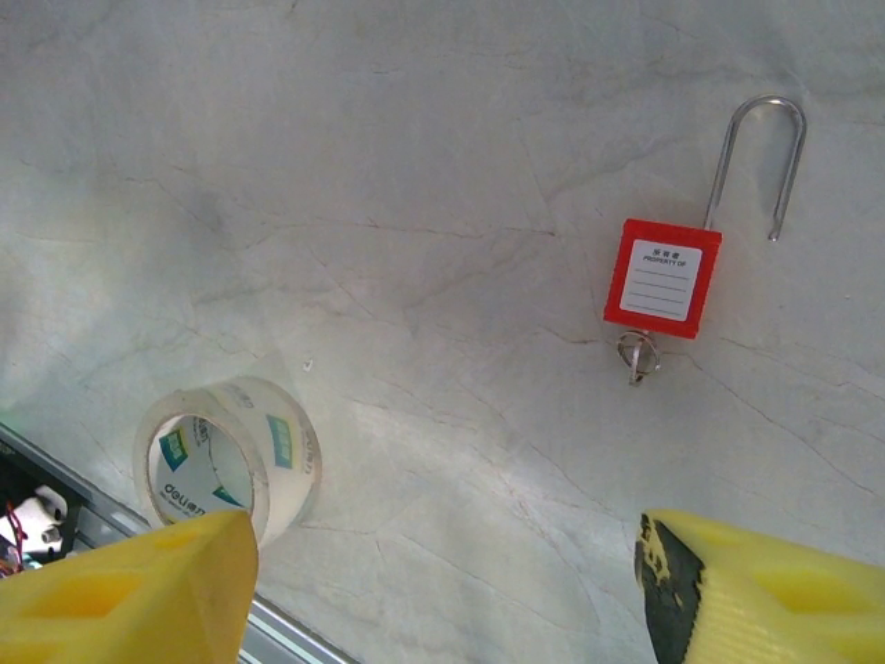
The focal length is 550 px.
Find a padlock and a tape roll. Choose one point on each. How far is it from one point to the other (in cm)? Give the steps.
Padlock: pixel (661, 277), depth ≈ 22.6 cm
Tape roll: pixel (185, 448), depth ≈ 34.0 cm
Difference across the image ≈ 26.9 cm
Depth difference = 34.0 − 22.6 = 11.4 cm
Distance = √(difference across the image² + depth difference²) = √(26.9² + 11.4²) = 29.2 cm
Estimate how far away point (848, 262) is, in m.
0.22
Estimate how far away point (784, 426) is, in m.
0.23
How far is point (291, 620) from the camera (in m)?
0.35
